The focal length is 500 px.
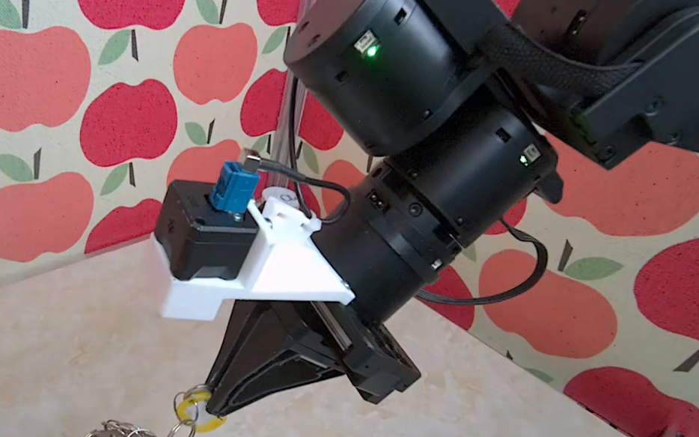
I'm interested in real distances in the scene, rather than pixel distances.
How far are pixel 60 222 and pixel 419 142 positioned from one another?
0.677m

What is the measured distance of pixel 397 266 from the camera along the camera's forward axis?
24.8 cm

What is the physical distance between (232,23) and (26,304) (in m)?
0.556

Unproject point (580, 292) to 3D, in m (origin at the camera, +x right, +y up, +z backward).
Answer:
(0.311, -0.102, -0.846)

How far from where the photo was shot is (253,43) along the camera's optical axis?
926 millimetres

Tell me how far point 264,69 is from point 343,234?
793mm

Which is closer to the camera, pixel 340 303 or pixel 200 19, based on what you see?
pixel 340 303

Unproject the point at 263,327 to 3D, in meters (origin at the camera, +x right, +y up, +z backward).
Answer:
(-0.044, -0.051, -0.250)

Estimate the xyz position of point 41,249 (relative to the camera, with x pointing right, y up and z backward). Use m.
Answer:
(-0.488, -0.046, -0.705)

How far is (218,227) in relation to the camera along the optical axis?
0.181 m

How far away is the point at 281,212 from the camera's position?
0.234 m

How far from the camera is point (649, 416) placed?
0.834m

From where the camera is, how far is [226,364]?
0.876 ft

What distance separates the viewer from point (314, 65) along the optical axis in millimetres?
209

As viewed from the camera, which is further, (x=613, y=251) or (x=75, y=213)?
(x=613, y=251)

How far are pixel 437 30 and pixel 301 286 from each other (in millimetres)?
110

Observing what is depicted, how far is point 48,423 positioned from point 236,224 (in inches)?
18.40

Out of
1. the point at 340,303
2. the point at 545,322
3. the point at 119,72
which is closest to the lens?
the point at 340,303

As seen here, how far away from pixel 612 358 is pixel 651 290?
4.26 inches

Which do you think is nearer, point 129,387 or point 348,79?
point 348,79

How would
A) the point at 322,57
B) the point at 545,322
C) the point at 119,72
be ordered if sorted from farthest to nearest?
the point at 545,322, the point at 119,72, the point at 322,57

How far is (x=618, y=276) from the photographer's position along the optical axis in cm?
81.7

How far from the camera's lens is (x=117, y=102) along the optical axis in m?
0.730
